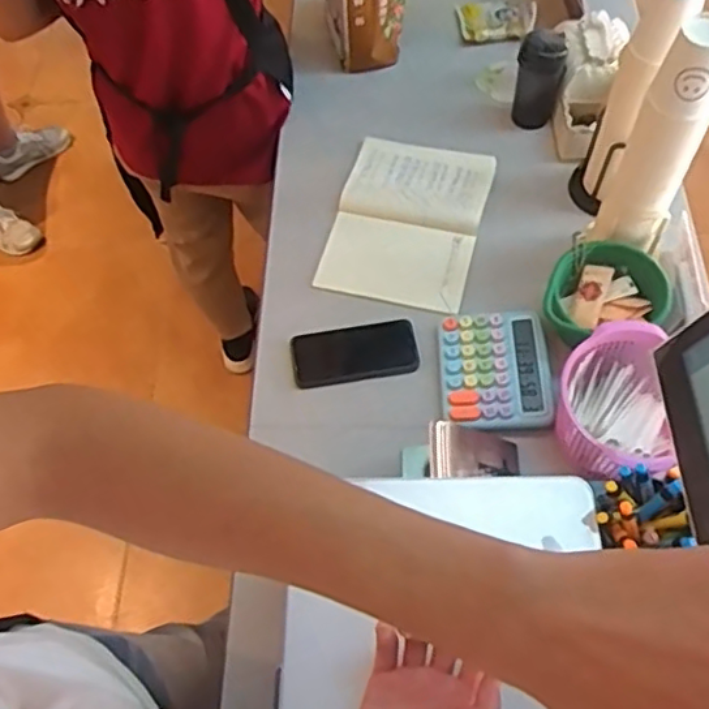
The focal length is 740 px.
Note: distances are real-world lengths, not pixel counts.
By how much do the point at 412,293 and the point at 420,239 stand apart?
0.317 feet

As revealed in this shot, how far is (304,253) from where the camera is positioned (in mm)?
1054

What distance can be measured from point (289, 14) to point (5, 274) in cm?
114.1

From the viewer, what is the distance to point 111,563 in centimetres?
163.3

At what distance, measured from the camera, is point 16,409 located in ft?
1.24

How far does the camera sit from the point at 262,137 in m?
1.17

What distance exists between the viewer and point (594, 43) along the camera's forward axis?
1.12 m

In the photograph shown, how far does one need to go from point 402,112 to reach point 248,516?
3.129ft

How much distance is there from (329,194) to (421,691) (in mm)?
725

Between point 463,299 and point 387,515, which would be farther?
point 463,299

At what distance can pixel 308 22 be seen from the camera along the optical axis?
1.32m

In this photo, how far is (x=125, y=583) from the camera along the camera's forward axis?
5.308 ft

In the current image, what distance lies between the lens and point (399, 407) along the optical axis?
0.92 metres

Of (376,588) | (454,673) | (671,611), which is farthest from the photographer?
(454,673)

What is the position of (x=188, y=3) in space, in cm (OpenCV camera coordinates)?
(-21.4, -45.3, 95.1)

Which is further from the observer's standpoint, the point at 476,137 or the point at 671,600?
the point at 476,137

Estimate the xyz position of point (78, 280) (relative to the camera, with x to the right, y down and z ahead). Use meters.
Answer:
(-0.734, -0.196, 1.963)

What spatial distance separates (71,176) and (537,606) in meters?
2.09

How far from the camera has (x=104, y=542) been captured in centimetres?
162.8

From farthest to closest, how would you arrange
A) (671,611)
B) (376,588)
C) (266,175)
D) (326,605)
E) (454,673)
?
1. (266,175)
2. (326,605)
3. (454,673)
4. (376,588)
5. (671,611)

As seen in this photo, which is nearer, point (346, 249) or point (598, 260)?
point (598, 260)

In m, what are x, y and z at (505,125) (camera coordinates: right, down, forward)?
(0.238, -0.361, 1.165)

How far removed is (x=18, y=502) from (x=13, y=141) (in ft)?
6.54
